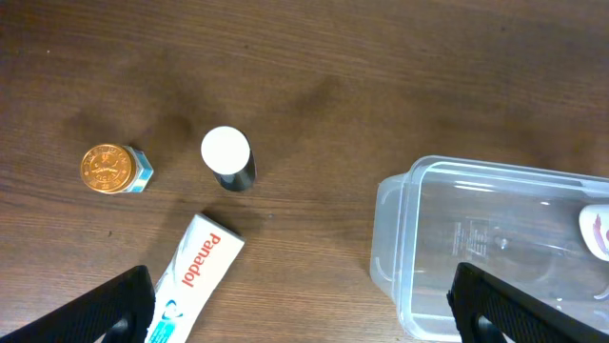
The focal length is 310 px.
Relative to the gripper, is the gold-topped tin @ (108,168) on the left? (yes/no) yes
What's the camera's distance to the gold-topped tin? In centimeters, please. No need to be exact. Close to 24 cm.
tool tip to the white cap @ (225,146), distance please
In centimeters, please. No need to be exact. Around 12 cm to the white cap @ (225,146).
Tell me the sideways offset of the white toothpaste box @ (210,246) relative to the end effector. In centimeters, please. No need to be exact. Best guess: 8 cm to the left.
After going 20 cm forward, am I still short of the white toothpaste box? (yes/no) no
